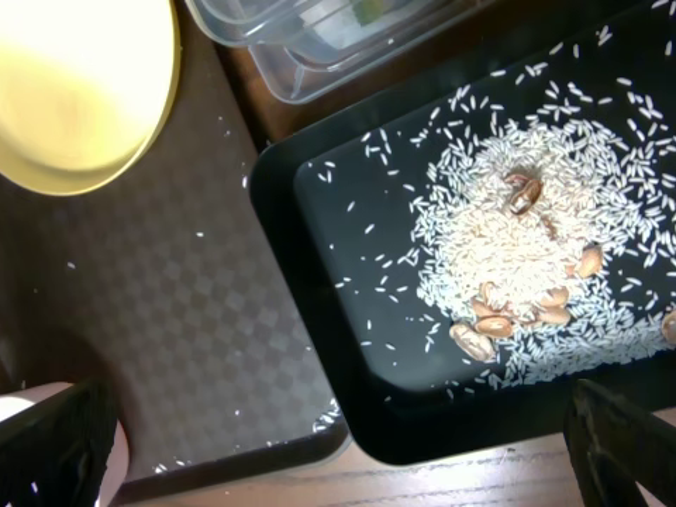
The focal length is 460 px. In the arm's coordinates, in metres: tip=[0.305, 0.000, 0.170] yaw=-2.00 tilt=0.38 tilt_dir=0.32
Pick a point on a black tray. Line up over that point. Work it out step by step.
Black tray: pixel (417, 428)
Where the gripper would land: (417, 267)
Error right in the image ≈ 0.004 m
Error up in the image ≈ -0.096 m
Image right, in the arm's axes = (cos(yaw), sin(yaw)) = (cos(-2.00), sin(-2.00)) = (-0.416, -0.909)
Image up, in the arm's axes = (-sin(yaw), cos(yaw)) = (0.909, -0.416)
Move = error right × image right + error up × image up = 0.004 × (-0.416, -0.909) + (-0.096) × (0.909, -0.416) = (-0.089, 0.036) m
Target = tip + move = (0.305, 0.000) + (-0.089, 0.036) = (0.216, 0.036) m
Distance to move = √((-0.089)² + 0.036²) = 0.096 m
Already lined up (within 0.02 m)? 0.096 ≥ 0.02, so no
